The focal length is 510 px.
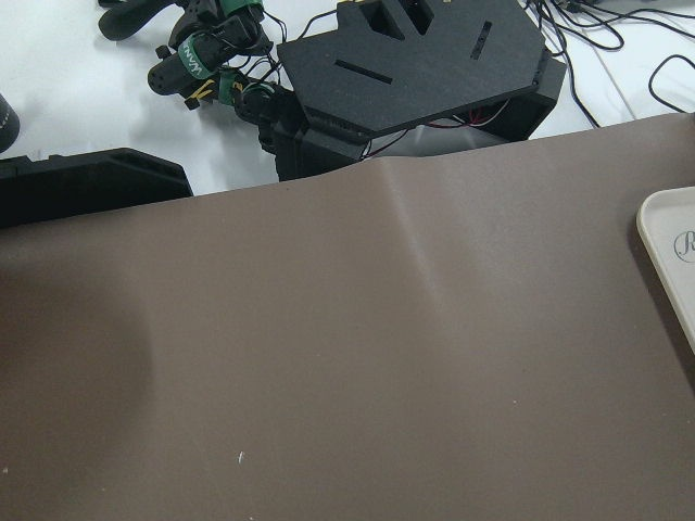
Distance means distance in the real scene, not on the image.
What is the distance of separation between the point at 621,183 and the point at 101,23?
1.894 feet

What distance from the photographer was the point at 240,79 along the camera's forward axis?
538mm

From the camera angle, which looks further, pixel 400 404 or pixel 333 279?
pixel 333 279

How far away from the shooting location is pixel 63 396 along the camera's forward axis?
33.7 cm

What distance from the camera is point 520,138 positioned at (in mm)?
554

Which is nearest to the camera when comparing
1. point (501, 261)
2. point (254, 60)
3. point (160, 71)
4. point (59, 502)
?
point (59, 502)

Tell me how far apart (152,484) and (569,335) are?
308mm

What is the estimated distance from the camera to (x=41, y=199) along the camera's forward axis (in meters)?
0.38

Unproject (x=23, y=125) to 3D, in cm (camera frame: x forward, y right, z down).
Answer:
(54.6, -35.3, -15.0)

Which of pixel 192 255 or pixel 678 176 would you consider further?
pixel 678 176

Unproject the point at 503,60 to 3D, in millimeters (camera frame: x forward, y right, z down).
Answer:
(463, 142, -186)

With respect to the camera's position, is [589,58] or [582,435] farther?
[589,58]

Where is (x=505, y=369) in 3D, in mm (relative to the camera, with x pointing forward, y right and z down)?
(365, 114, 77)

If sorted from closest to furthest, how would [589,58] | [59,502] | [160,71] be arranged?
[59,502], [160,71], [589,58]

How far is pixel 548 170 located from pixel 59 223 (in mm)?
405

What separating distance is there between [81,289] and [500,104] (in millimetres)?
431

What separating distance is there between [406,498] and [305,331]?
130mm

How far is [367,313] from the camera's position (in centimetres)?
37.5

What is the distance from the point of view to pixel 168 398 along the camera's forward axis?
1.119ft

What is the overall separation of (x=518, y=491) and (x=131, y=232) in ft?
1.09

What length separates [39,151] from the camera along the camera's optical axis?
535 millimetres

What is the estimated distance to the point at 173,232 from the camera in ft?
1.28

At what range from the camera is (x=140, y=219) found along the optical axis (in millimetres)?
395
